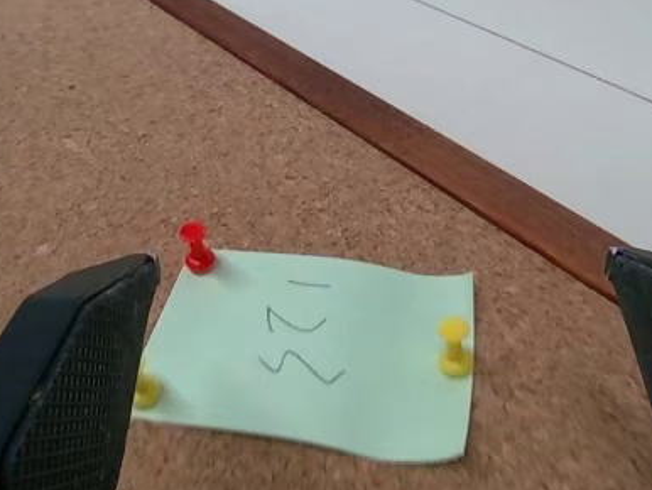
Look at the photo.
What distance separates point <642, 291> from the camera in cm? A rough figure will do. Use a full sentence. The estimated depth of point <642, 291> from the camera is 9 cm.
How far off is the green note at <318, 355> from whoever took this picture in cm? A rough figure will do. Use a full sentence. The green note at <318, 355> appears at a camera distance of 15 cm.
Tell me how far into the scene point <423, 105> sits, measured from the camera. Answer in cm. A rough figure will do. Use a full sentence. The estimated depth of point <423, 105> from the camera is 24 cm.
